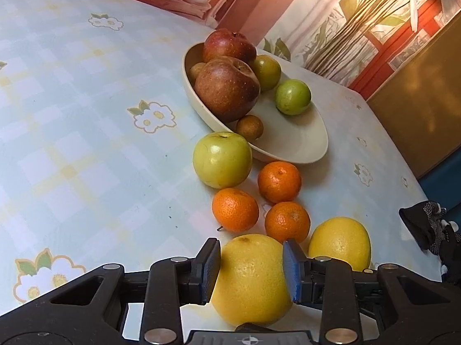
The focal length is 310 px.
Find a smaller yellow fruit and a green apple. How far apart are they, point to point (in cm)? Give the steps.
Smaller yellow fruit: pixel (342, 239), depth ≈ 23.7 cm
Green apple: pixel (221, 156), depth ≈ 22.8 cm
Gap in the image plane ≈ 11.7 cm
Depth gap = 23.7 − 22.8 = 0.9 cm
Total distance = √(gap in the image plane² + depth gap²) = √(11.7² + 0.9²) = 11.7 cm
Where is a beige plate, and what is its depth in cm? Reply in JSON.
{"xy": [292, 139], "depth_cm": 36.8}
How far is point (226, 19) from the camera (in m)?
0.581
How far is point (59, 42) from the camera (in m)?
0.247
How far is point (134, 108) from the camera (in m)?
0.257
